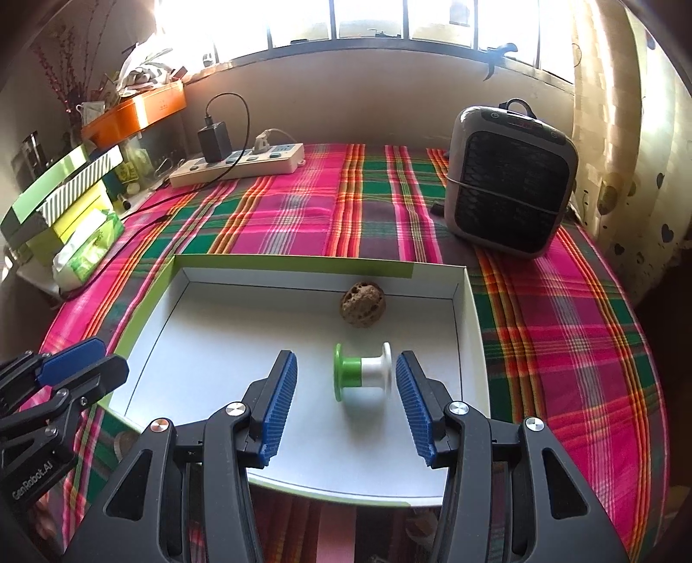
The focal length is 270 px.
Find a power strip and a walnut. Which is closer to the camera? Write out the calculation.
Power strip: at (282, 159), depth ≈ 34.9 cm
Walnut: at (363, 305), depth ≈ 16.5 cm
Depths: 16.5 < 34.9
Answer: walnut
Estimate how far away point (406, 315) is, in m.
0.186
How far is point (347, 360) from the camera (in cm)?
14.1
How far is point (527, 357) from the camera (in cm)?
15.5
